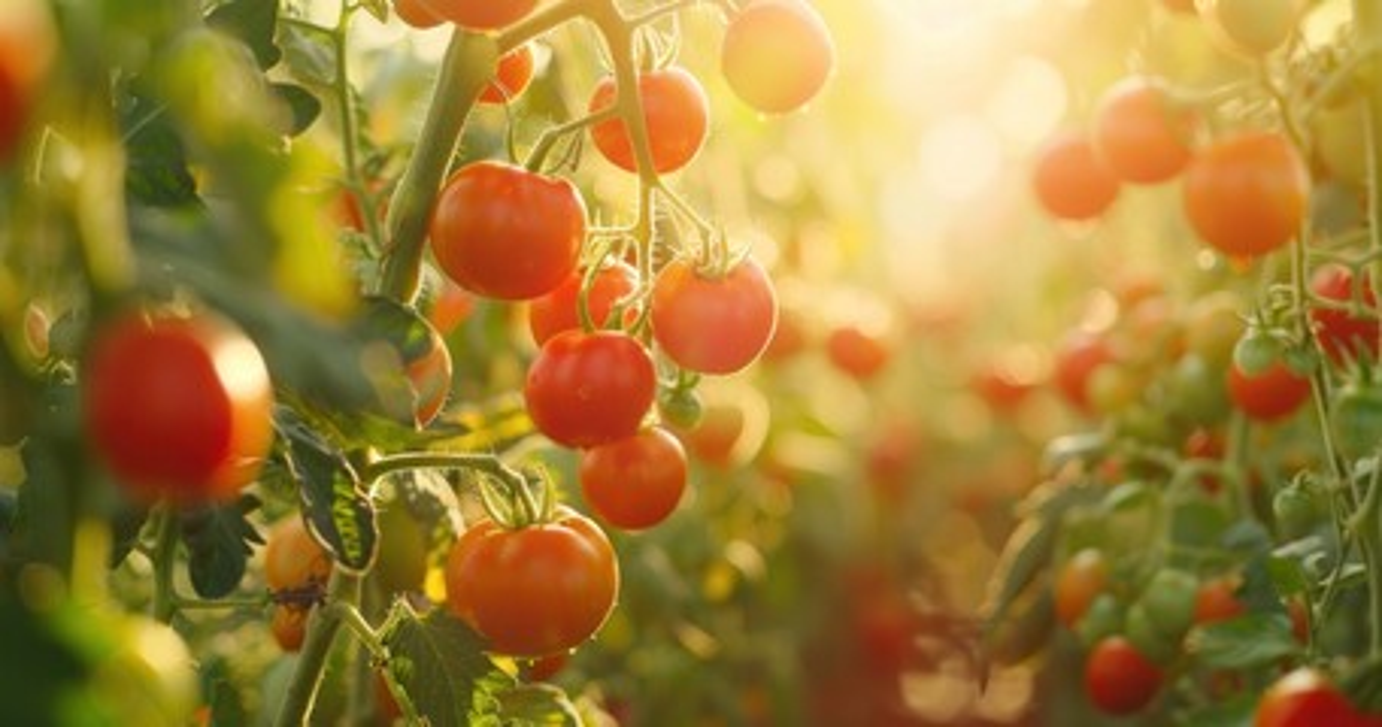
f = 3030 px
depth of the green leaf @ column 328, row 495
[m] The green leaf @ column 328, row 495 sits about 1.041 m away.
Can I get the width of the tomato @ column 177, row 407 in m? 0.054 m, roughly.
